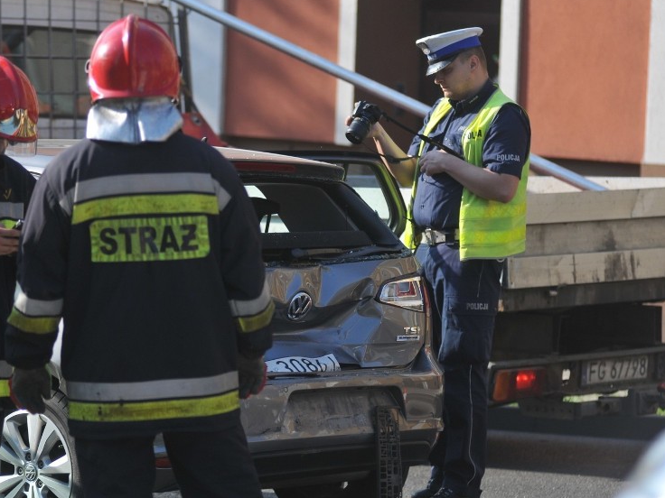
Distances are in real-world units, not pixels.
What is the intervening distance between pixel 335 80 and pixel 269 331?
17.5 m

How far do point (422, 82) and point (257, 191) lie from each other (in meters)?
16.2

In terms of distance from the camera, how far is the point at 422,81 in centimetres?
2707

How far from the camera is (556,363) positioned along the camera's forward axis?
13.3 m

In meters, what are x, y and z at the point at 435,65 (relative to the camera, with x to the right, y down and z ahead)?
(0.44, -0.78, 11.56)

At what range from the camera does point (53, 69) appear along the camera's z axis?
1837cm

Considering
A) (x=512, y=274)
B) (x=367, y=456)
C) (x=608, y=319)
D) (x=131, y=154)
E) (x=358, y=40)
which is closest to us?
(x=131, y=154)

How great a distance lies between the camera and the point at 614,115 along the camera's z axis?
2074 cm

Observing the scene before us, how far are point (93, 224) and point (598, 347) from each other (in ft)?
26.3

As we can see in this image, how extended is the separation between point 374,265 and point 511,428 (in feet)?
21.7

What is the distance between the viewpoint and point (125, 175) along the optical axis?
22.6ft

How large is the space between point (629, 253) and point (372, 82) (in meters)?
6.69

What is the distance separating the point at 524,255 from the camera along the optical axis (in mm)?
12448

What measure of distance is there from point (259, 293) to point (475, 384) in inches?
168

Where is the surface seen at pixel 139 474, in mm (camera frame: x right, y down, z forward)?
(-501, 586, 7081)

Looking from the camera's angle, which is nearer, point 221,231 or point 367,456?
point 221,231

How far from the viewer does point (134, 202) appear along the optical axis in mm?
6877

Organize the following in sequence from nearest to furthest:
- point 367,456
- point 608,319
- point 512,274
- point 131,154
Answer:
1. point 131,154
2. point 367,456
3. point 512,274
4. point 608,319

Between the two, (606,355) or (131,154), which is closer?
(131,154)

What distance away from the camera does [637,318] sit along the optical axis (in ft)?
47.2

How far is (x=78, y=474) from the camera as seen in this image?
9974mm

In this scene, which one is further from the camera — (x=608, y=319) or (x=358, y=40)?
(x=358, y=40)

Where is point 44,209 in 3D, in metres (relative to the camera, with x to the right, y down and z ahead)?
(-0.73, -0.10, 6.94)
